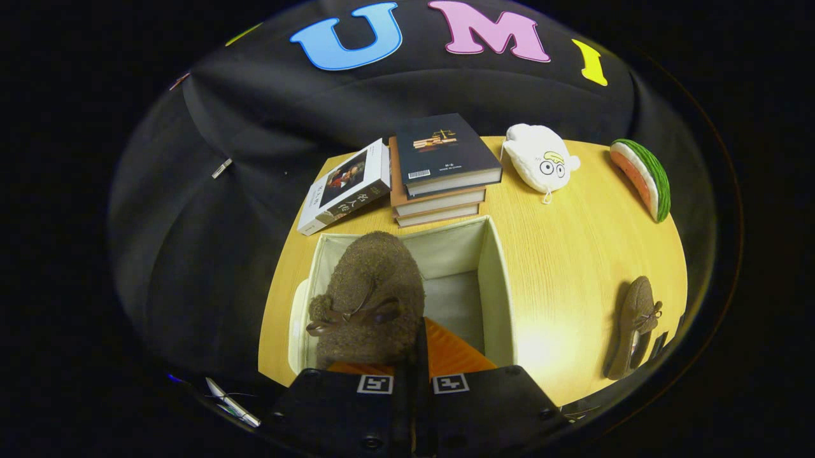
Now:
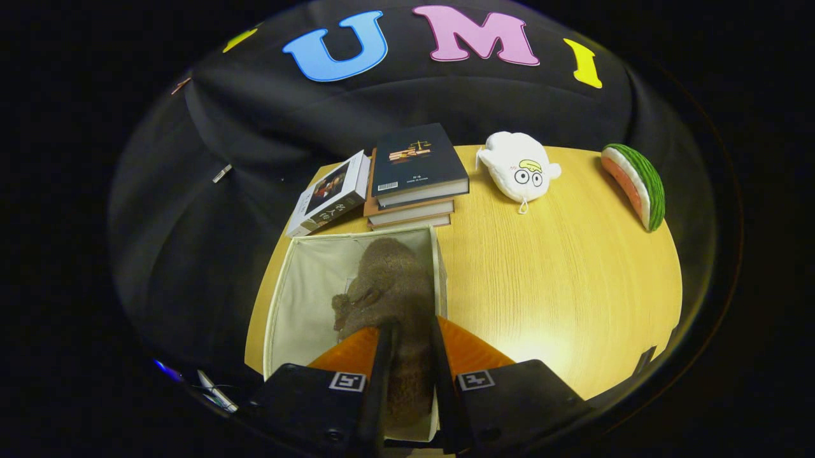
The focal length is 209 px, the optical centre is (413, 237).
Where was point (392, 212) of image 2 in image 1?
[421, 201]
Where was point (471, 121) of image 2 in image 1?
[478, 114]
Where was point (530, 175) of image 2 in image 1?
[554, 167]
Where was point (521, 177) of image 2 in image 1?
[546, 168]
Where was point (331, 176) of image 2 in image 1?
[346, 166]
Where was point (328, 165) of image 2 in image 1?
[337, 156]
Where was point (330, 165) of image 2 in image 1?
[340, 155]
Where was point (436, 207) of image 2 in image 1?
[467, 196]
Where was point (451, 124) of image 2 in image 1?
[466, 116]
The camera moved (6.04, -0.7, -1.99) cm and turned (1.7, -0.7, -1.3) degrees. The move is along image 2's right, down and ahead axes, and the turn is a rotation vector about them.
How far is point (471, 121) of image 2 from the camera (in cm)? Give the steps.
In image 1: (478, 114)
Lens distortion: too large to triangulate
Depth by eye ≈ 57.4 cm
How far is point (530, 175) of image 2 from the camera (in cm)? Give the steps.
In image 1: (554, 167)
Lens distortion: too large to triangulate
Depth by eye ≈ 35.0 cm
